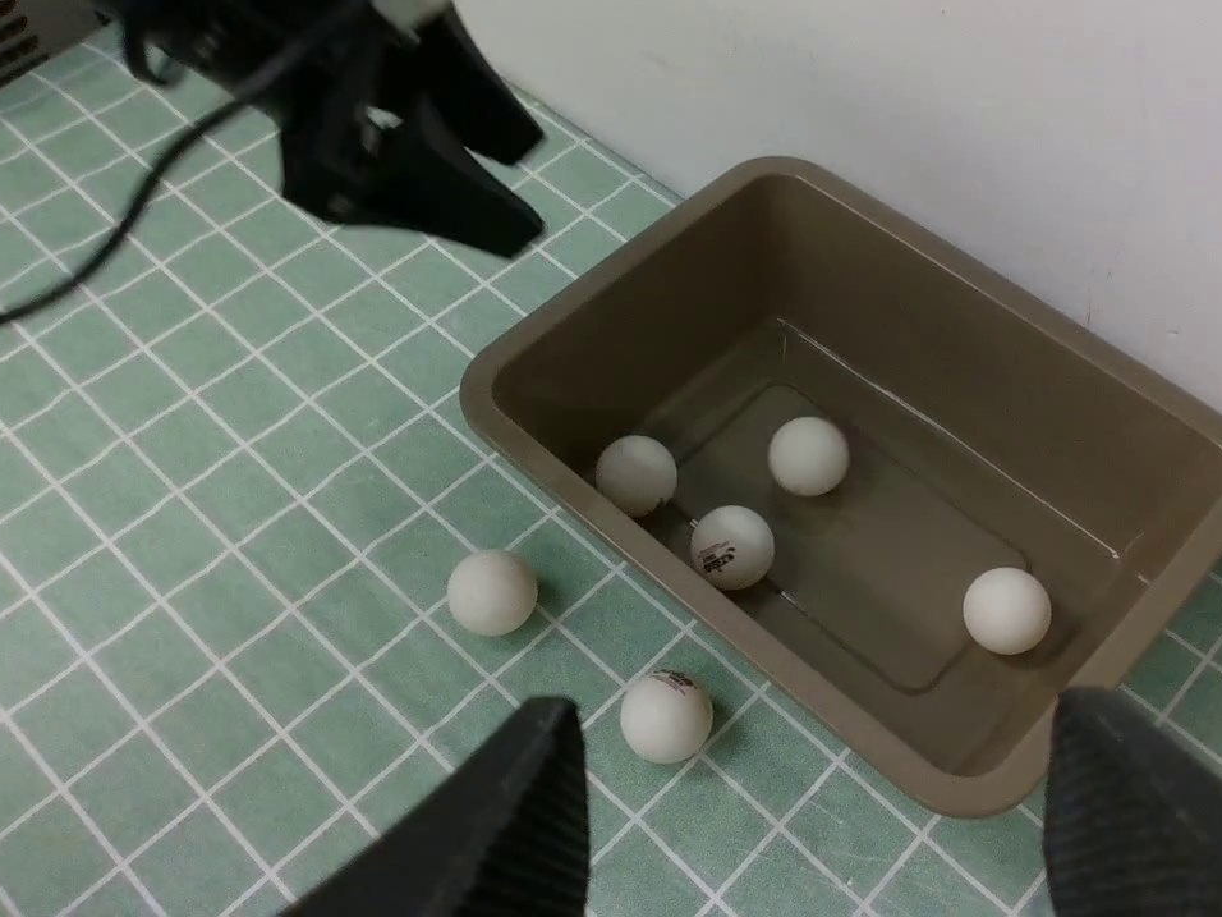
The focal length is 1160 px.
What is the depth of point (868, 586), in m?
0.56
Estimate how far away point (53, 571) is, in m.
0.55
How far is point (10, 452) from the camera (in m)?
0.59
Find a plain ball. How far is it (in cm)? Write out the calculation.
Pixel: (1009, 601)
Endpoints: (964, 611), (1051, 611)
Apparent span = 1051 − 964 = 87 px
True span ≈ 3.9 cm
Distance = focal length × true span ÷ apparent span = 1160 × 3.9 ÷ 87 = 52.0 cm
